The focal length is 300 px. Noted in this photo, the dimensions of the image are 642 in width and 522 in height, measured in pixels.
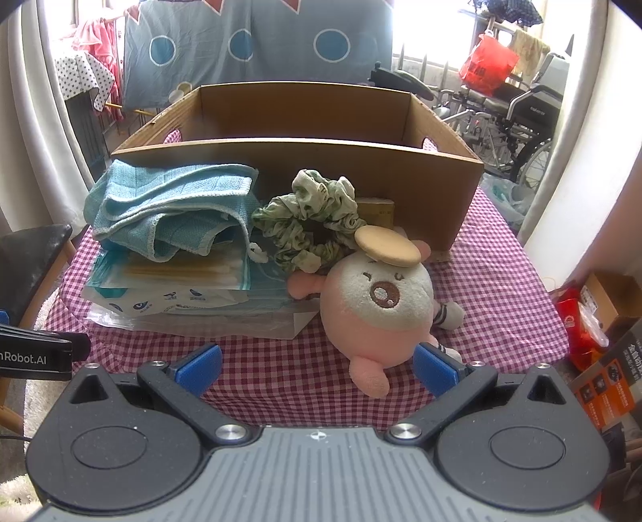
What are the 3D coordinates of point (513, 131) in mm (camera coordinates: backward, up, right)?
(-938, 587, 802)

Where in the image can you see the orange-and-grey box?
(614, 384)

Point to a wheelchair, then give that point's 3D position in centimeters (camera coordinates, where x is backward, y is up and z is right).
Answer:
(518, 109), at (-86.4, 65.7, 79.6)

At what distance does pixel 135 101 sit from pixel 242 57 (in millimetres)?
792

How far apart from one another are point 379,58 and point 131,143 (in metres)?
1.664

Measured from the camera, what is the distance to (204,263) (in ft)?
0.605

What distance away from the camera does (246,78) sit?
1464mm

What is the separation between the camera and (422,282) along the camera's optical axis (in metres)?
0.178

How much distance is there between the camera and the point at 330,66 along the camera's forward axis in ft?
4.673

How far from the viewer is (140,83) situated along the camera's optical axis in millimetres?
1383

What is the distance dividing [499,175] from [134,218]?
4.506 feet

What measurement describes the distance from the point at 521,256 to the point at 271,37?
170.6 centimetres

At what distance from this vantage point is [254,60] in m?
1.382

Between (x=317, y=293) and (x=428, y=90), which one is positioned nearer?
(x=317, y=293)

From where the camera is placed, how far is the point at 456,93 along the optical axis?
120.9 centimetres

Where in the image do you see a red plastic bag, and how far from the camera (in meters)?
[488, 62], 0.950 meters

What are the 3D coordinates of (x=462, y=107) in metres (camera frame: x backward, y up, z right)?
(-1.268, 0.872, 0.756)

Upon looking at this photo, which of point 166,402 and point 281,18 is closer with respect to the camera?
point 166,402

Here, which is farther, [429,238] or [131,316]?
[429,238]

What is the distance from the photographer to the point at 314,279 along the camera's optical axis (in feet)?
0.685

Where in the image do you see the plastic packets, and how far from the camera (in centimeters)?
[181, 299], 18.6 centimeters
